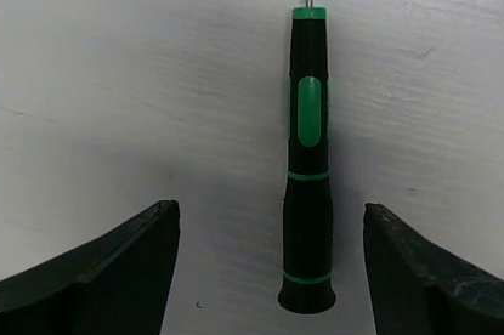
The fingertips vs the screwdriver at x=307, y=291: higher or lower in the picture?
In the picture, the fingertips appear higher than the screwdriver at x=307, y=291.
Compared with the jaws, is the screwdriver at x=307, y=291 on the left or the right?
Should be right.
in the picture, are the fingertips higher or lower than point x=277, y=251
The fingertips are higher in the picture.
